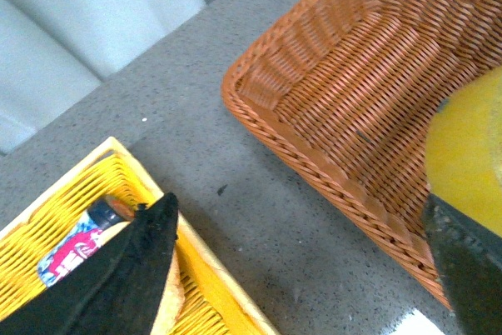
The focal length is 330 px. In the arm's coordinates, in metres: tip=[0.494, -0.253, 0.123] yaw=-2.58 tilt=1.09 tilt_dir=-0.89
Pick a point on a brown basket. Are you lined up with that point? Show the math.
Brown basket: pixel (341, 87)
Going straight down, the gripper lands at: (327, 297)
Offset right in the picture ≈ 0.032 m
Offset up in the picture ≈ 0.190 m
Picture right, in the arm's axes = (cos(yaw), sin(yaw)) = (cos(-2.58), sin(-2.58)) = (-0.846, -0.533)
Picture up, in the arm's axes = (-sin(yaw), cos(yaw)) = (0.533, -0.846)
Move = offset right × picture right + offset up × picture up = 0.032 × (-0.846, -0.533) + 0.190 × (0.533, -0.846) = (0.074, -0.178) m
Target = tip + move = (0.494, -0.253) + (0.074, -0.178) = (0.568, -0.431) m
Length of the move = √(0.074² + (-0.178)²) = 0.193 m
Lined up (within 0.02 m)? 0.193 ≥ 0.02, so no
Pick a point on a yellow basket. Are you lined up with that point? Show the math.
Yellow basket: pixel (219, 311)
Going straight down, the gripper lands at: (327, 297)
Offset right in the picture ≈ -0.087 m
Offset up in the picture ≈ -0.011 m
Picture right, in the arm's axes = (cos(yaw), sin(yaw)) = (cos(-2.58), sin(-2.58)) = (-0.846, -0.533)
Picture up, in the arm's axes = (-sin(yaw), cos(yaw)) = (0.533, -0.846)
Move = offset right × picture right + offset up × picture up = -0.087 × (-0.846, -0.533) + (-0.011) × (0.533, -0.846) = (0.068, 0.056) m
Target = tip + move = (0.494, -0.253) + (0.068, 0.056) = (0.562, -0.197) m
Length of the move = √(0.068² + 0.056²) = 0.088 m
Lined up (within 0.02 m)? 0.088 ≥ 0.02, so no
